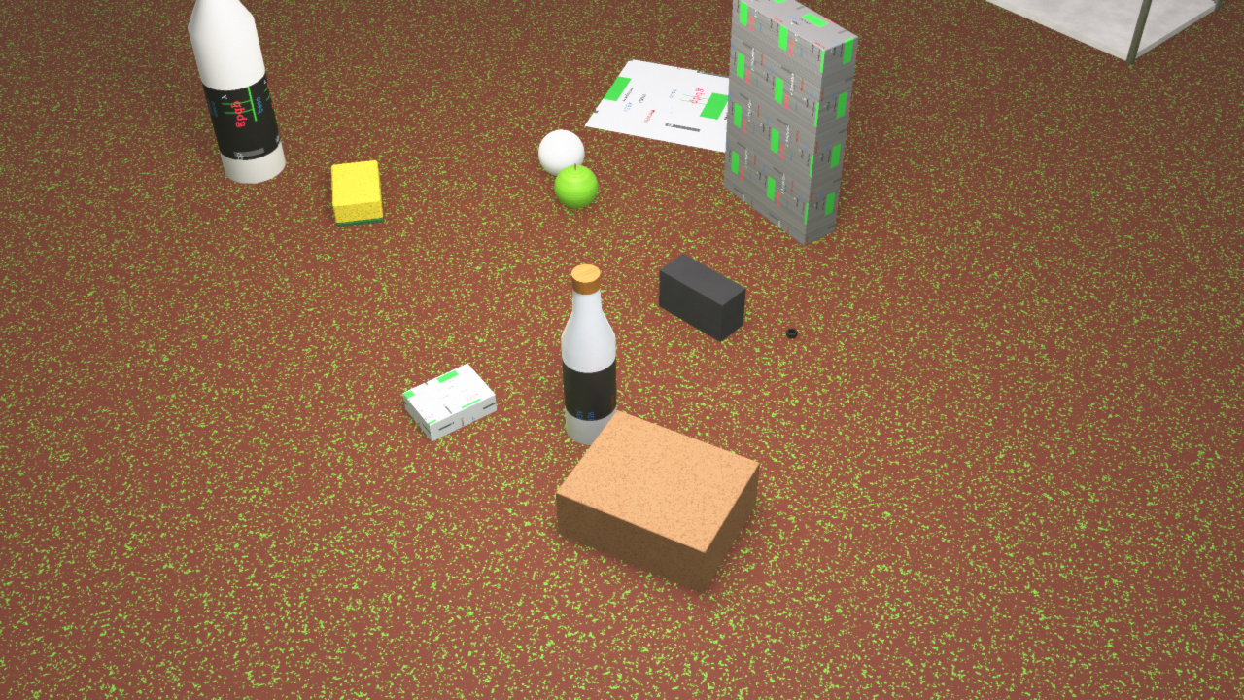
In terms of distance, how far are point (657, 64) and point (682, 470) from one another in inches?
37.50

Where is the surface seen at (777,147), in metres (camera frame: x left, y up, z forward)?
(-0.207, 0.269, 1.733)

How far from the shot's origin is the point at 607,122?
2009 mm

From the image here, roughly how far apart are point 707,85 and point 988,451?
848mm

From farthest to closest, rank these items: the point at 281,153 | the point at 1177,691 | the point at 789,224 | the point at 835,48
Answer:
the point at 281,153, the point at 789,224, the point at 835,48, the point at 1177,691

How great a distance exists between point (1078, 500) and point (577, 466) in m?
0.553

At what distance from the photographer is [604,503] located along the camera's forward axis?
1.354m

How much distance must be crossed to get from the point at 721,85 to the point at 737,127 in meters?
0.315

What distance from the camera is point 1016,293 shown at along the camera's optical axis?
5.579 ft

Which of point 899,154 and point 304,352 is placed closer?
point 304,352

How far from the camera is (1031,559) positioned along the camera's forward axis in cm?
138.0

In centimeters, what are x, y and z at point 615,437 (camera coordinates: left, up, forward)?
(0.7, -9.5, 142.4)

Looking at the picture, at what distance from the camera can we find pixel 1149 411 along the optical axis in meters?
1.539

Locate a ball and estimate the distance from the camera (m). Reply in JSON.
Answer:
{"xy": [560, 151], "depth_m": 1.855}

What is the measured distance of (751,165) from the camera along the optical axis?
1.801 meters

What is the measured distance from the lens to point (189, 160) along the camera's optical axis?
194.3 cm

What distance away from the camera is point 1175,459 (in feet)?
4.866

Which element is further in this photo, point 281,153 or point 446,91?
point 446,91
